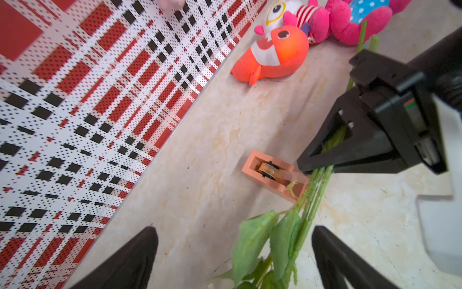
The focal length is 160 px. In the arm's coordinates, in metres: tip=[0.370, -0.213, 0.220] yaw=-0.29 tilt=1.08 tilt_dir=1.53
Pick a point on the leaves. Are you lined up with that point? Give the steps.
Leaves: pixel (252, 240)
Spot straight below the gripper: (255, 238)
Error right in the picture ~ -0.004 m
Error up in the picture ~ -0.001 m
Picture right, in the arm's axes = (cos(yaw), sin(yaw)) = (cos(-0.29), sin(-0.29)) = (0.958, -0.286)
Picture up, in the arm's axes = (-sin(yaw), cos(yaw)) = (0.286, 0.958)
Move = error right * picture right + error up * picture up = -0.004 * (0.958, -0.286) + (-0.001) * (0.286, 0.958) = (-0.004, 0.000) m
New position = tip + move = (0.370, -0.213) + (-0.004, 0.000) = (0.366, -0.213) m
Length of the move = sqrt((-0.004)**2 + 0.000**2) = 0.004 m
Lined up (within 0.02 m)? 0.004 < 0.02, so yes
